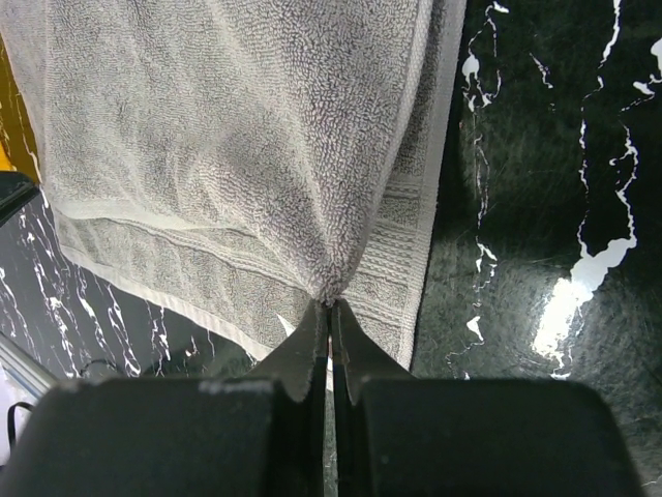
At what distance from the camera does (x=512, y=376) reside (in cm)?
18.3

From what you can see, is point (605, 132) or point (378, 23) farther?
point (378, 23)

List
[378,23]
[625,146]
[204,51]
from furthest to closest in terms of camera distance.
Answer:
[204,51] → [378,23] → [625,146]

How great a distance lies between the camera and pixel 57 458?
30 millimetres

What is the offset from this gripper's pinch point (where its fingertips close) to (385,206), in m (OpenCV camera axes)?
(0.024, -0.040, 0.033)

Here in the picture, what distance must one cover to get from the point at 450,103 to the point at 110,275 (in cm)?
32.1

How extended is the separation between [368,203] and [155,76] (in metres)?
0.167

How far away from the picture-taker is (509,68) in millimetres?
137

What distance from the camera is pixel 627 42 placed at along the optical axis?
119 millimetres

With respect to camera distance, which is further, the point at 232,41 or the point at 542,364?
the point at 232,41

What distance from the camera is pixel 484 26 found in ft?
0.448

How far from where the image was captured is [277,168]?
0.183 metres

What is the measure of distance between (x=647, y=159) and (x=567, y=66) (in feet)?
0.126

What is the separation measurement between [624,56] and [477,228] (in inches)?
2.80

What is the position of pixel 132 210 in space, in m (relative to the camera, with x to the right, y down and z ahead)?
(-0.146, -0.030, 0.290)

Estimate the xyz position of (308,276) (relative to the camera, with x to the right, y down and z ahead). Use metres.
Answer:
(-0.010, 0.009, 0.152)

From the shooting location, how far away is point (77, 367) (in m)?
0.492

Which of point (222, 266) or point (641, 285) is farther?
point (222, 266)

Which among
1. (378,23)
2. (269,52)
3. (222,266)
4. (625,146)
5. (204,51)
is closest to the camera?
(625,146)

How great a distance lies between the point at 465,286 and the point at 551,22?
100 millimetres

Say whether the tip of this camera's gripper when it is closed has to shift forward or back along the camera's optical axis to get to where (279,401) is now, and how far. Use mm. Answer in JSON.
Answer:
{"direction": "back", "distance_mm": 109}

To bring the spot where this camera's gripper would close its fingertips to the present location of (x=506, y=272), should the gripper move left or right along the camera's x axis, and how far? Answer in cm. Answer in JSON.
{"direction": "right", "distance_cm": 7.1}

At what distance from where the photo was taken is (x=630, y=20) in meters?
0.117

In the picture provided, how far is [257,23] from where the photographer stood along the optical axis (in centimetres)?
17.6

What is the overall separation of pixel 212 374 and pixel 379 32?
10.54 inches

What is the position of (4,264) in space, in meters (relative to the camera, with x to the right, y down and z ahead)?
(-0.418, 0.015, 0.506)

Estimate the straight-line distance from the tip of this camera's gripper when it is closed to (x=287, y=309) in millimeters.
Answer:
97
